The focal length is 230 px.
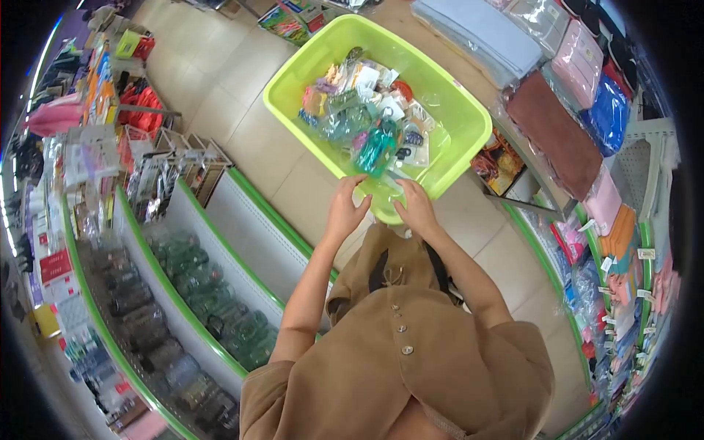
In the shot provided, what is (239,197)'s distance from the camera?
132.2 centimetres

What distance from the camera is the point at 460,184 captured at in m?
1.219

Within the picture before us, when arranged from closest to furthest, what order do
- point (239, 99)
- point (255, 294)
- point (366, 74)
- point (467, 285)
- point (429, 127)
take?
point (467, 285)
point (366, 74)
point (429, 127)
point (255, 294)
point (239, 99)

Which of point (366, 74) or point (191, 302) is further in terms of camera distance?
point (191, 302)

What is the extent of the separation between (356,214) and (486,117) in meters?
0.400

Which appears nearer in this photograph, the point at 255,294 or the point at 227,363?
the point at 227,363

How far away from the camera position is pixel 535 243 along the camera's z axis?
0.913 metres

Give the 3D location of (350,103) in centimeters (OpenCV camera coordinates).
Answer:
(2.6, -37.0, 64.1)

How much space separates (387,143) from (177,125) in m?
2.058

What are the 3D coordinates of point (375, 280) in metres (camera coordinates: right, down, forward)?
(0.067, 0.120, 0.439)

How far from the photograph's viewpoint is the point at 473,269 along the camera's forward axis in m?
0.361

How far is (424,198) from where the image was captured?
444 mm

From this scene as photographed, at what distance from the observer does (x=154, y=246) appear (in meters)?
0.838

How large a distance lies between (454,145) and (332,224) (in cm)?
57.9

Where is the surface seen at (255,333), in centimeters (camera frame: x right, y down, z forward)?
(-40.5, 52.4, 89.4)

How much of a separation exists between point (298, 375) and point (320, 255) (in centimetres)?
23.2

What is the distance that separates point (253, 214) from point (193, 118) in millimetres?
1158

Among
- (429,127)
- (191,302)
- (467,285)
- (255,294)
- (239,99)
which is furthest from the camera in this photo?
(239,99)

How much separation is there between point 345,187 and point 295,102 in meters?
0.434

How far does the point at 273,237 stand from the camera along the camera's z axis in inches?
50.62

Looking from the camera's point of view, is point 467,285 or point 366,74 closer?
point 467,285

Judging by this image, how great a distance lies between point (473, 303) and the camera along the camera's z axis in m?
0.341

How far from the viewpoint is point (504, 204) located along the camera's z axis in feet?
3.282
